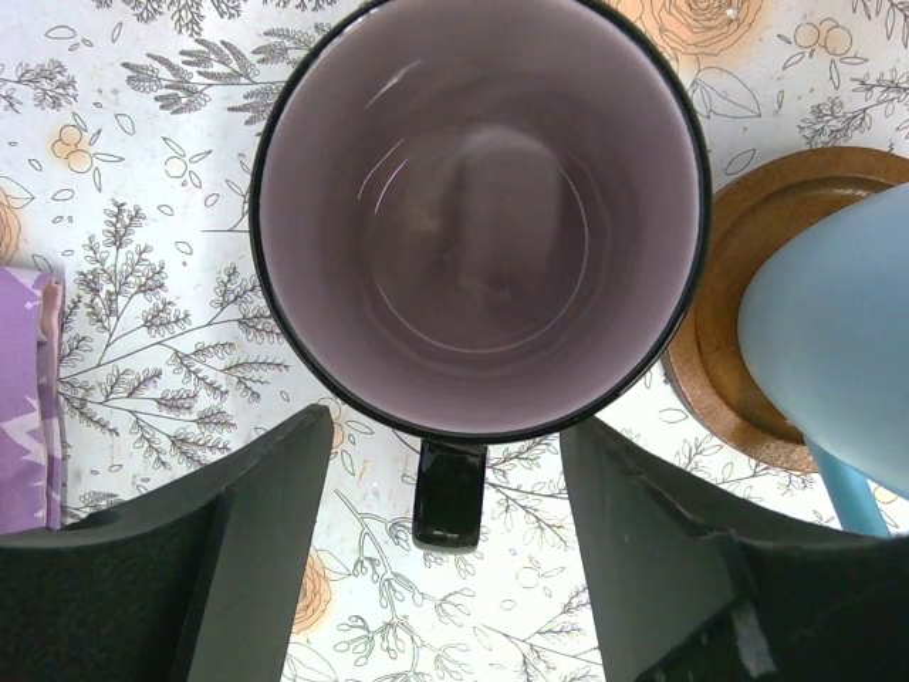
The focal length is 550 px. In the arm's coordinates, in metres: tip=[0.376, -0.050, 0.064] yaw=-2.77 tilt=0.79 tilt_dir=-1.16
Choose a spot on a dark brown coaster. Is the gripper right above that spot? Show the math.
Dark brown coaster: pixel (774, 202)
Where the gripper would land: (443, 417)
Error right in the picture ≈ 0.108 m
Error up in the picture ≈ 0.064 m
Picture right, in the arm's axes = (cos(yaw), sin(yaw)) = (cos(-2.77), sin(-2.77)) = (-0.932, -0.363)
Picture up, in the arm's axes = (-sin(yaw), cos(yaw)) = (0.363, -0.932)
Move = error right · picture right + error up · picture up = 0.108 · (-0.932, -0.363) + 0.064 · (0.363, -0.932) = (-0.077, -0.099) m
Target = tip + move = (0.376, -0.050) + (-0.077, -0.099) = (0.299, -0.149) m
Distance to move = √((-0.077)² + (-0.099)²) = 0.125 m
Lined up (within 0.02 m)? 0.125 ≥ 0.02, so no
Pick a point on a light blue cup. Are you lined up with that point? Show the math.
Light blue cup: pixel (825, 306)
Where the gripper would land: (443, 417)
Error right in the picture ≈ 0.089 m
Error up in the picture ≈ 0.030 m
Picture right, in the arm's axes = (cos(yaw), sin(yaw)) = (cos(-2.77), sin(-2.77)) = (-0.932, -0.363)
Picture up, in the arm's axes = (-sin(yaw), cos(yaw)) = (0.363, -0.932)
Move = error right · picture right + error up · picture up = 0.089 · (-0.932, -0.363) + 0.030 · (0.363, -0.932) = (-0.072, -0.060) m
Target = tip + move = (0.376, -0.050) + (-0.072, -0.060) = (0.304, -0.110) m
Distance to move = √((-0.072)² + (-0.060)²) = 0.094 m
Lined up (within 0.02 m)? 0.094 ≥ 0.02, so no
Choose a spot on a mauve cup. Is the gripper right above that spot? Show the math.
Mauve cup: pixel (480, 212)
Where the gripper would land: (443, 417)
Error right in the picture ≈ 0.010 m
Error up in the picture ≈ 0.057 m
Picture right, in the arm's axes = (cos(yaw), sin(yaw)) = (cos(-2.77), sin(-2.77)) = (-0.932, -0.363)
Picture up, in the arm's axes = (-sin(yaw), cos(yaw)) = (0.363, -0.932)
Move = error right · picture right + error up · picture up = 0.010 · (-0.932, -0.363) + 0.057 · (0.363, -0.932) = (0.011, -0.057) m
Target = tip + move = (0.376, -0.050) + (0.011, -0.057) = (0.387, -0.107) m
Distance to move = √(0.011² + (-0.057)²) = 0.058 m
Lined up (within 0.02 m)? 0.058 ≥ 0.02, so no
